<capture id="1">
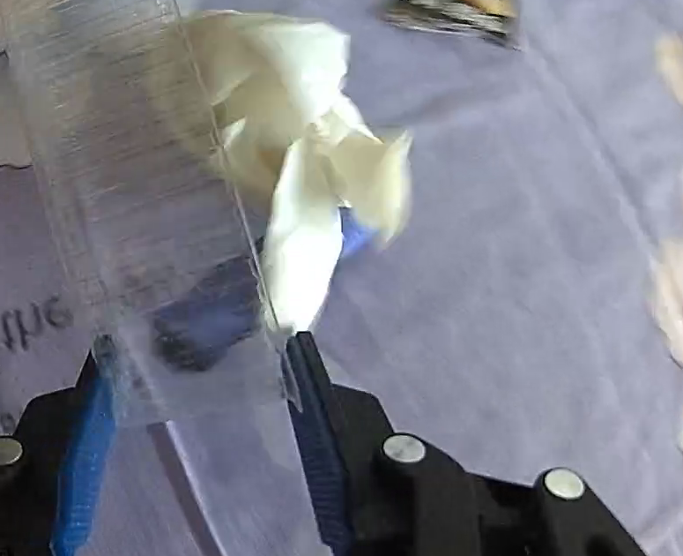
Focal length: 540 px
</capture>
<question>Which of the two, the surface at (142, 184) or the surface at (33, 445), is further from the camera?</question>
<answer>The surface at (142, 184) is further.</answer>
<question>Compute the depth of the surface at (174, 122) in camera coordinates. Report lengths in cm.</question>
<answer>10.1 centimeters from the camera.</answer>
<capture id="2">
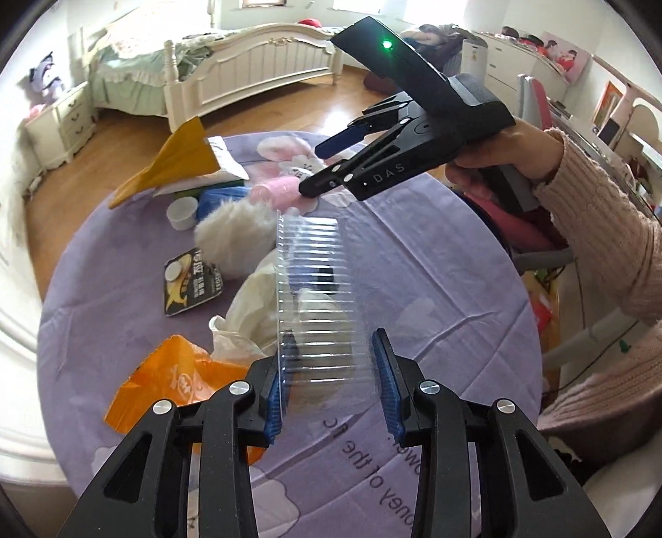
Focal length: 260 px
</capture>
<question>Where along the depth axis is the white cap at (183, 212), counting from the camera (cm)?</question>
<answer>Close to 23.5 centimeters.</answer>
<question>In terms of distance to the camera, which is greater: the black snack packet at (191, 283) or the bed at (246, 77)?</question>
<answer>Looks like the bed.</answer>
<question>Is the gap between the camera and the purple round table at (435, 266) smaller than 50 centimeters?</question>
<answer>yes</answer>
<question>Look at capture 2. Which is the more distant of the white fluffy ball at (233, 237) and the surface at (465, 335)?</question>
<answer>The surface at (465, 335) lies farther out.</answer>
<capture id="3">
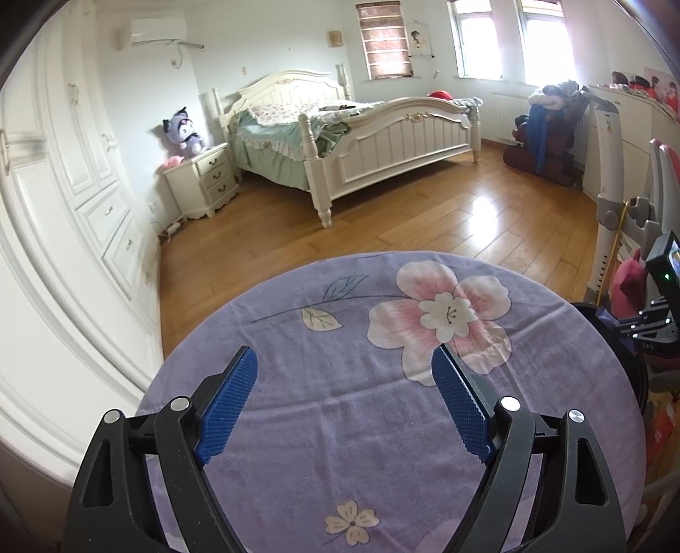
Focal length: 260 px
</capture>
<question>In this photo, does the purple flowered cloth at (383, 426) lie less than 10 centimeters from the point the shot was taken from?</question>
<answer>no</answer>
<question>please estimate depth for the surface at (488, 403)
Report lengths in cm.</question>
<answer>The depth is 7.1 centimeters.</answer>
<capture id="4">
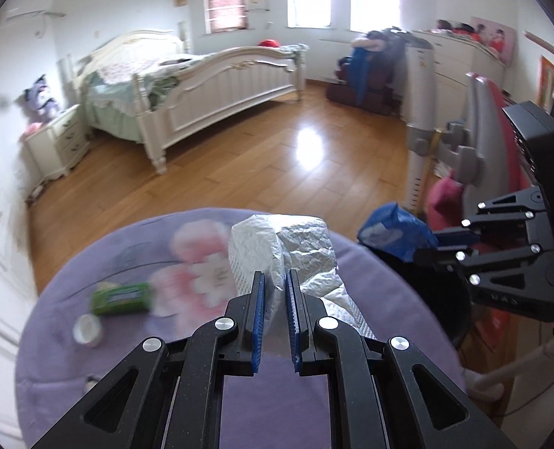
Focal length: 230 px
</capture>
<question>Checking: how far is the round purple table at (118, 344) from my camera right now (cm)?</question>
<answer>17.6 centimeters from the camera.</answer>
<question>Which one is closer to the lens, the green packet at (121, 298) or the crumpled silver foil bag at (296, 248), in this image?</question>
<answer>Closer: the crumpled silver foil bag</answer>
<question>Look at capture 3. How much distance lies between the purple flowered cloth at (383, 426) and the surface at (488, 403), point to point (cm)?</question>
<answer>Roughly 14.3 centimeters in a straight line.</answer>
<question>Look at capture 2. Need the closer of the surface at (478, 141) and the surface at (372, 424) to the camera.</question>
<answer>The surface at (478, 141), by the look of it.</answer>
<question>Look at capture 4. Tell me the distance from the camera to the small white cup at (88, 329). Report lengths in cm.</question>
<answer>Its depth is about 17.5 centimeters.</answer>
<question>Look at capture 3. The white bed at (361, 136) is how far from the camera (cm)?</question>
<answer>Close to 142.3 centimeters.</answer>
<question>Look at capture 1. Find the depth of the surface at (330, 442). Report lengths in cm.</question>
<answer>The surface at (330, 442) sits about 8.9 centimeters away.</answer>
